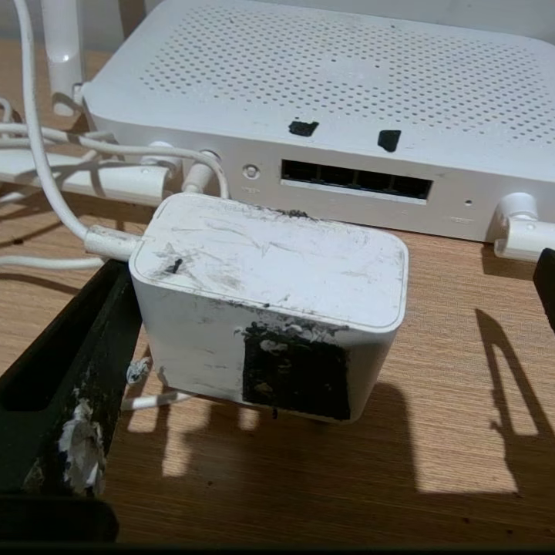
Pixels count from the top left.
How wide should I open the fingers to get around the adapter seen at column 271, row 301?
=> Approximately 2.0in
